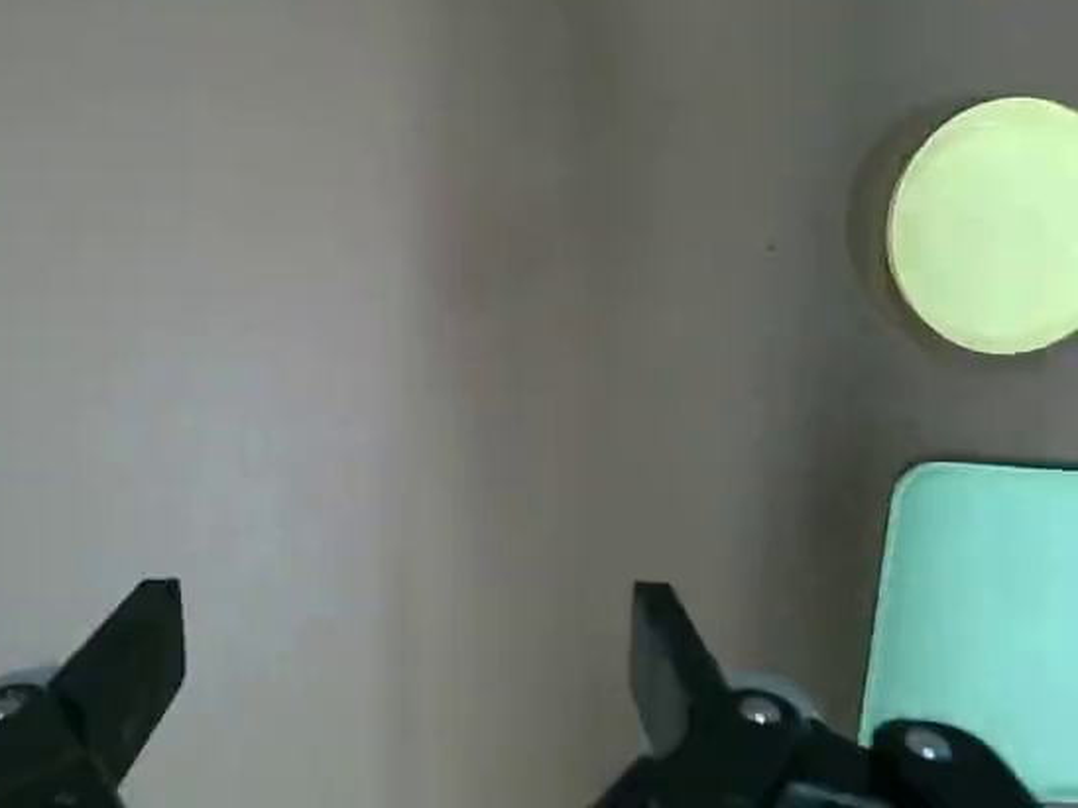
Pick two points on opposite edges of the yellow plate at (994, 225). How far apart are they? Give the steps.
Real size ≈ 18.1 cm
Edges: (982, 105), (982, 352)
Size in the image = 352 - 105 = 247 px
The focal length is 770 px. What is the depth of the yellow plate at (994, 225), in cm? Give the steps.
Depth = focal length * real size / size in the image = 770 * 18.1 / 247 = 56.4 cm
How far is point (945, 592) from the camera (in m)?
0.589
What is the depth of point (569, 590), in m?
0.571
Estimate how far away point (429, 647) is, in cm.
56.7
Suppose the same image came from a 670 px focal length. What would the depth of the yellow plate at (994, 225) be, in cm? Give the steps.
Depth = focal length * real size / size in the image = 670 * 18.1 / 247 = 49.1 cm
